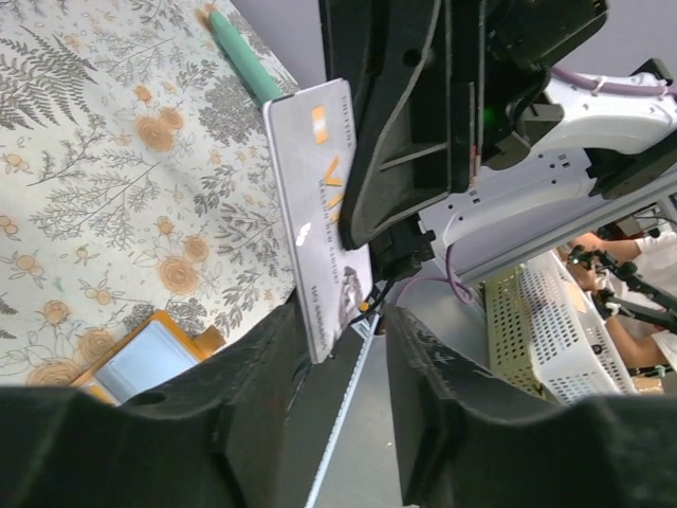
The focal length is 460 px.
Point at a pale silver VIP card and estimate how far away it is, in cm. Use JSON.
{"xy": [311, 129], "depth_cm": 13.8}
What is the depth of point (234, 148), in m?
0.59
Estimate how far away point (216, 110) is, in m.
0.60
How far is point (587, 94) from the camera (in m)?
0.37
